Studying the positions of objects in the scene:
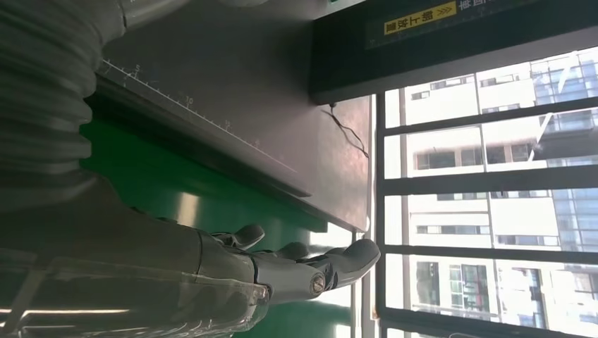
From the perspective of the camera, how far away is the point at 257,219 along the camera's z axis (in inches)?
18.01
